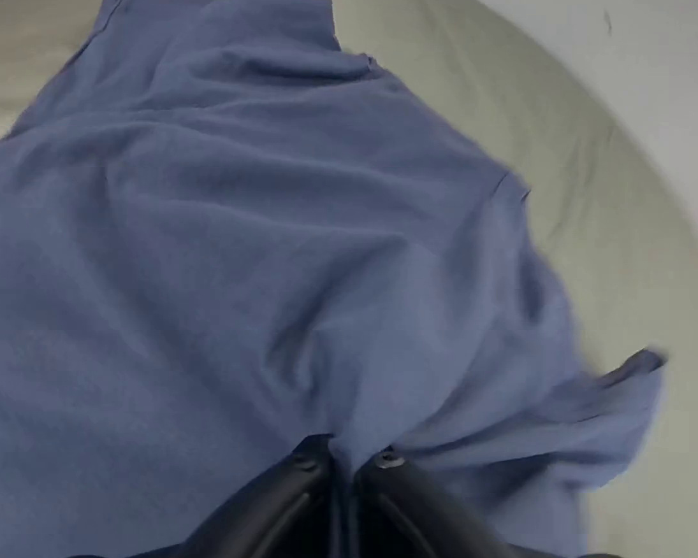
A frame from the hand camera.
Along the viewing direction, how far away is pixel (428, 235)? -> Around 171 millimetres.
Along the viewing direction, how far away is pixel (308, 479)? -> Around 78 millimetres.
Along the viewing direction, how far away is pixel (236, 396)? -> Around 112 millimetres.
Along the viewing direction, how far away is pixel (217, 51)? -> Around 167 millimetres.
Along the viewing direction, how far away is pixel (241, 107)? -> Around 164 millimetres.
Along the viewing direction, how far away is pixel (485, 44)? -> Around 433 millimetres.
